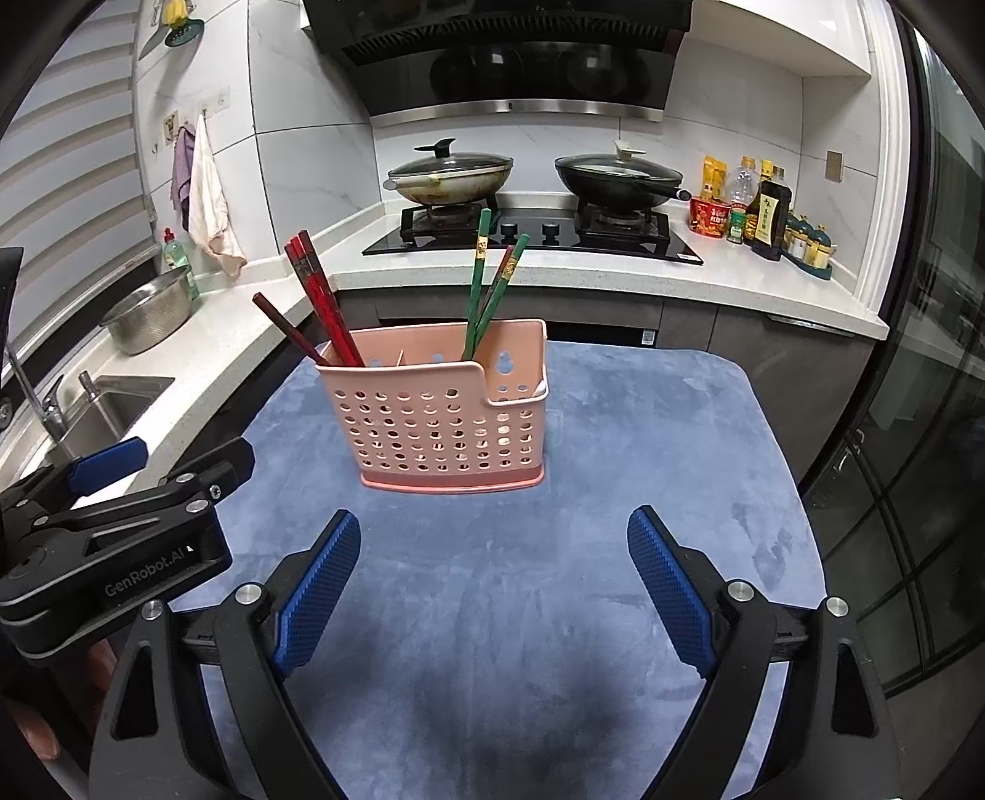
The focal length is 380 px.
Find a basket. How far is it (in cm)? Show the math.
Location: (429, 420)
Opposite edges: (336, 413), (544, 404)
Apparent span = √((544 - 336)² + (413 - 404)²) = 208 px
Physical span ≈ 17.7 cm
Distance = focal length × physical span / apparent span = 380 × 17.7 / 208 = 32.3 cm
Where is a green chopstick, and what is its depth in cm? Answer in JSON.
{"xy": [497, 290], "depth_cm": 28.8}
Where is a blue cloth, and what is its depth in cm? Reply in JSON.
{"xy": [494, 651], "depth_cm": 25.0}
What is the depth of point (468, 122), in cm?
93.1
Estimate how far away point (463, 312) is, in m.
0.760
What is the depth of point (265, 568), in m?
0.300
